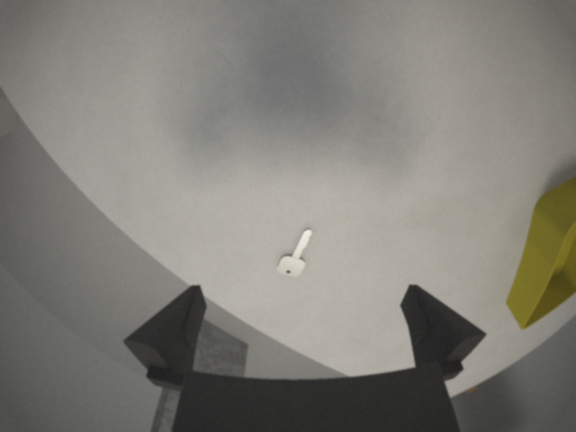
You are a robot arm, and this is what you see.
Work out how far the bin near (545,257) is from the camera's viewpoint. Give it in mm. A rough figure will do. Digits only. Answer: 159
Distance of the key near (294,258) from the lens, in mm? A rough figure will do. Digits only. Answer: 202
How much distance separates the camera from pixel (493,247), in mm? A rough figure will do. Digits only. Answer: 199
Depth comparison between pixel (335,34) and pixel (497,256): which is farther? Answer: pixel (497,256)
